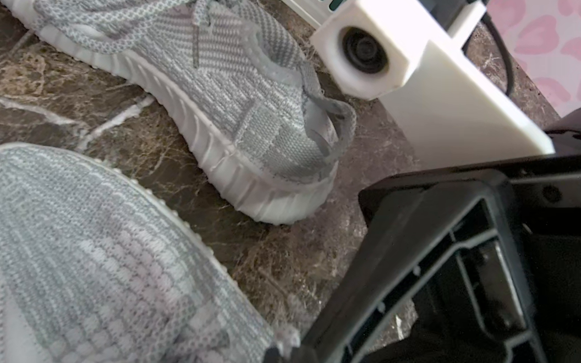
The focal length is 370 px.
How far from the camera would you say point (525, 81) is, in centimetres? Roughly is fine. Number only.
49
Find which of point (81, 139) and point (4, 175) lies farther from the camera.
point (81, 139)
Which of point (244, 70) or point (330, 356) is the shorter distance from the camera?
point (330, 356)
